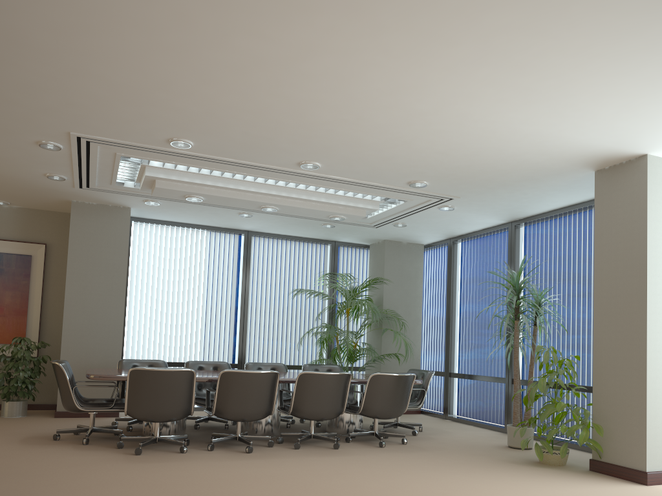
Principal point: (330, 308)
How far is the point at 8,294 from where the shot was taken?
27.7ft

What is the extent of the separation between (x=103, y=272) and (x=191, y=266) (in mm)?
1570

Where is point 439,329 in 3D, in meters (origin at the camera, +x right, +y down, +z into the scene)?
(1.92, 0.36, 10.04)

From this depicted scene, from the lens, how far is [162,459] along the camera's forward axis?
5384 mm

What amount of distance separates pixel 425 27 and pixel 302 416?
412cm

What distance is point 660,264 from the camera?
5318 millimetres

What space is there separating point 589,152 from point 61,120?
4.82 metres

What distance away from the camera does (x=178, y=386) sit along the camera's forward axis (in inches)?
222

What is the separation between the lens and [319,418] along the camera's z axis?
6261 mm

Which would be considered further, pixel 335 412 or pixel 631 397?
pixel 335 412

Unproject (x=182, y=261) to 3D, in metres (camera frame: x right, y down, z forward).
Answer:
(-2.44, -0.78, 9.36)

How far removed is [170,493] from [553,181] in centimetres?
500

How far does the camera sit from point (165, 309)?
920 centimetres

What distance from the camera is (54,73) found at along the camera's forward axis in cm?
418

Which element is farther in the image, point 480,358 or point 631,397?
point 480,358

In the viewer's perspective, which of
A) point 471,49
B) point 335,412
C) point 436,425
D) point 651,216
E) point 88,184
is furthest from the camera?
point 436,425

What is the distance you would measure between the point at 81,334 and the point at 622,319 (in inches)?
268

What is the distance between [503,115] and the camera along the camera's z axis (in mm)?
4596

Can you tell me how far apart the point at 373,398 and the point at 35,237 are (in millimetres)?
5821

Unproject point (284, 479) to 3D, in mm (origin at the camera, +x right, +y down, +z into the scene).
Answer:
(-388, 1435, 4782)

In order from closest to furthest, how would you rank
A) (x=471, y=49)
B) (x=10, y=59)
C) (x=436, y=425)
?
(x=471, y=49), (x=10, y=59), (x=436, y=425)

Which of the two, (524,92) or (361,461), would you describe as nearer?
(524,92)

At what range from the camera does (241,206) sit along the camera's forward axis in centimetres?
722
